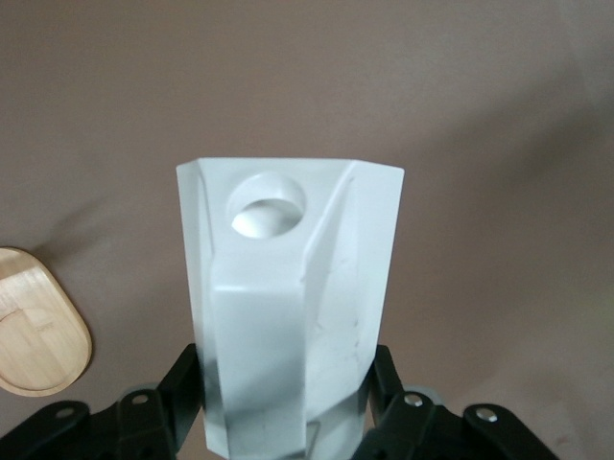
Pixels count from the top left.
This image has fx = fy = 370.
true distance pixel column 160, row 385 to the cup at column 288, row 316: 50 mm
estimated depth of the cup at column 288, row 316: 110 mm
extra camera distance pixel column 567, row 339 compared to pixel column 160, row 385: 522 mm
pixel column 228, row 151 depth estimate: 533 mm
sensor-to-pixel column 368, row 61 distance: 549 mm
